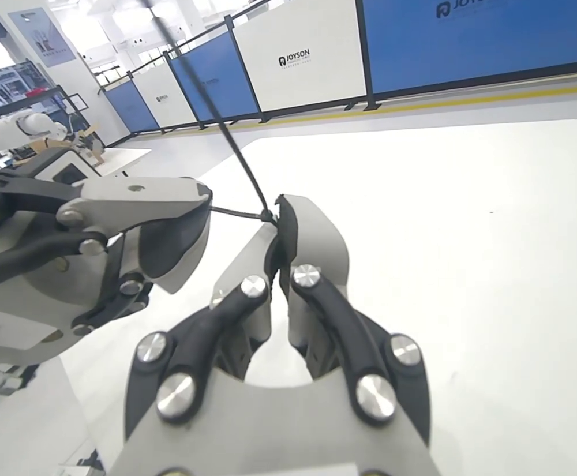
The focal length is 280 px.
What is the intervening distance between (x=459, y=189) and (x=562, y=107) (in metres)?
1.867

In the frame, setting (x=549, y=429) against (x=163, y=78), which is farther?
(x=163, y=78)

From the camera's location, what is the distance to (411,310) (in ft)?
0.729

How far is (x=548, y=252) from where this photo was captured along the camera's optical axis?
0.725 feet

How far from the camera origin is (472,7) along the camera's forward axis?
1549 mm

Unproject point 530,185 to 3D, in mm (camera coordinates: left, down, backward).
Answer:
(-258, -57, -276)

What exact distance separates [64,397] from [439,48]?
9.578 ft

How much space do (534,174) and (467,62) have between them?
2139 mm

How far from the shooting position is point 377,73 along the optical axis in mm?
2082

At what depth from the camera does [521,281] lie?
21.1cm

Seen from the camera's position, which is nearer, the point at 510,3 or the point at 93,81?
the point at 510,3

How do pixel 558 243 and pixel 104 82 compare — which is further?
pixel 104 82

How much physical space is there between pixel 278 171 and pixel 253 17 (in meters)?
2.640

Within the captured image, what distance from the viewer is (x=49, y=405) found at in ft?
3.498

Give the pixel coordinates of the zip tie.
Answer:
(183, 64)

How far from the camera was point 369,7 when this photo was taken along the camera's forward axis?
1790 millimetres

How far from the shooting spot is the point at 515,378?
170mm

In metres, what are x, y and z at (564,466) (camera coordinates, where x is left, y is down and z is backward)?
(-0.138, 0.114, -0.139)
